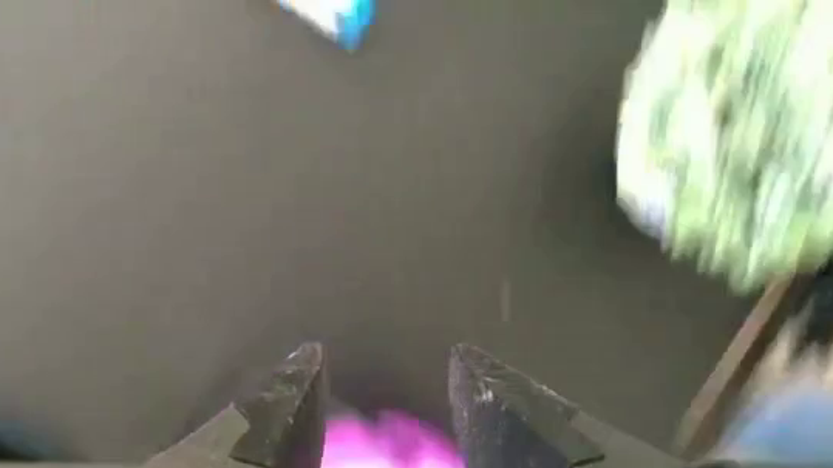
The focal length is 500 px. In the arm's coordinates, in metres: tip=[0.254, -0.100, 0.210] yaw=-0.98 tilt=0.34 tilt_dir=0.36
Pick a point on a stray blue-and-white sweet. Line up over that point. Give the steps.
Stray blue-and-white sweet: at (339, 30)
Going straight down, the gripper lands at: (337, 306)
Offset right in the image ≈ 0.002 m
Offset up in the image ≈ 0.182 m
Image right, in the arm's axes = (cos(yaw), sin(yaw)) = (cos(-0.98), sin(-0.98)) = (0.557, -0.830)
Image up, in the arm's axes = (-sin(yaw), cos(yaw)) = (0.830, 0.557)
Move = offset right * image right + offset up * image up = 0.002 * (0.557, -0.830) + 0.182 * (0.830, 0.557) = (0.152, 0.100) m
New position = tip + move = (0.254, -0.100) + (0.152, 0.100) = (0.406, 0.000) m
Length of the move = sqrt(0.152^2 + 0.100^2) = 0.182 m
Lined up to begin with (within 0.02 m)? 0.182 >= 0.02, so no
